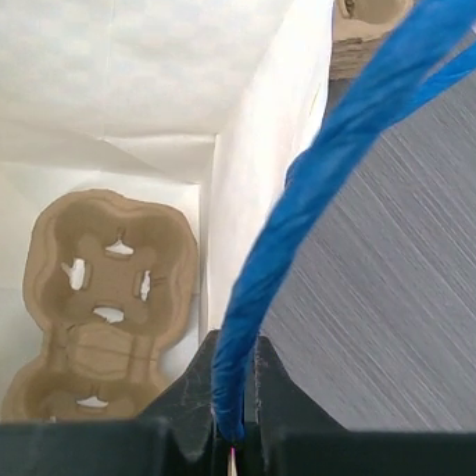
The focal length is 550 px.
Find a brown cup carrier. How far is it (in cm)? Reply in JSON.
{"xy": [113, 257], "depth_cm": 31.3}
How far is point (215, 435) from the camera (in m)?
0.084
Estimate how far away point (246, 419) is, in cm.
8.8
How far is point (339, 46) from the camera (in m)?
0.379
